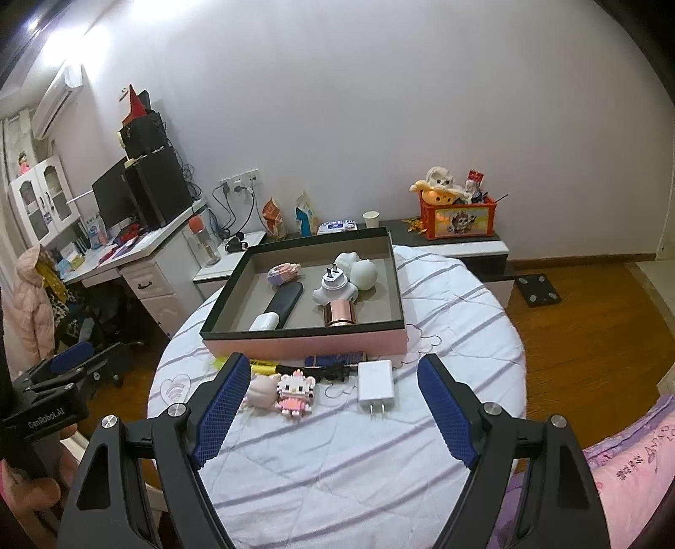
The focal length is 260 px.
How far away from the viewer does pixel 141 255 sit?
90.7cm

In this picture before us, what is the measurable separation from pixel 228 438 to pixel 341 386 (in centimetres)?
15.6

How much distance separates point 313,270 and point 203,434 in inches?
17.22

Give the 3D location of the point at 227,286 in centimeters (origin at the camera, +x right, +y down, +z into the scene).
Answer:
(-18.1, -0.5, 42.3)

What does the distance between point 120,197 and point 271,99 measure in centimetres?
111.1

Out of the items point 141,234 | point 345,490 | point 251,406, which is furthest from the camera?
point 141,234

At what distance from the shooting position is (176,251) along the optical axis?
107.8cm

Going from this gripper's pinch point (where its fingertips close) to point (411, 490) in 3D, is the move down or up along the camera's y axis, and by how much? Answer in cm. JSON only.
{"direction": "down", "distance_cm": 15.2}

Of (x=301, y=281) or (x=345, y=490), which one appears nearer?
(x=345, y=490)

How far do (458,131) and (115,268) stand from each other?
5.909 feet

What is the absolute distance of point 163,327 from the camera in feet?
4.03

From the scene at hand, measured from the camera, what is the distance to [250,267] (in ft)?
1.67

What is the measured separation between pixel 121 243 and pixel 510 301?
2.23 metres

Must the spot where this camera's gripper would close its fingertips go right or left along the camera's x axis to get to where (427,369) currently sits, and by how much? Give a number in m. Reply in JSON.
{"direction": "right", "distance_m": 0.039}

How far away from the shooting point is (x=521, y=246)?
4.160 ft

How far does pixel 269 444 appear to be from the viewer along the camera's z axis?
25.1 centimetres

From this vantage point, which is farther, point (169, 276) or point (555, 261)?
point (555, 261)

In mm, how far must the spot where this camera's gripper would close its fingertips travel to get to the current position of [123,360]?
150

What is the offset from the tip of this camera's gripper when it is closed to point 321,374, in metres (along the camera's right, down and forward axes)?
(-0.014, 0.066, 0.176)

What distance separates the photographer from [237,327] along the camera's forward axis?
0.41 metres

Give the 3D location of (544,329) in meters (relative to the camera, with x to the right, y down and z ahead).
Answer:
(1.085, 0.205, 0.996)

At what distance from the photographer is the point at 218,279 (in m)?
1.16

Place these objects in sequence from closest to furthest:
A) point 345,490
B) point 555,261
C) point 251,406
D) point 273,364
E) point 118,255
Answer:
point 345,490
point 251,406
point 273,364
point 118,255
point 555,261

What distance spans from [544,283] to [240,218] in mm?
1861

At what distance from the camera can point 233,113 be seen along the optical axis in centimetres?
99.8

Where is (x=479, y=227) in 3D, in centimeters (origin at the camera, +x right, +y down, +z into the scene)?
(65.5, -27.6, 100.0)
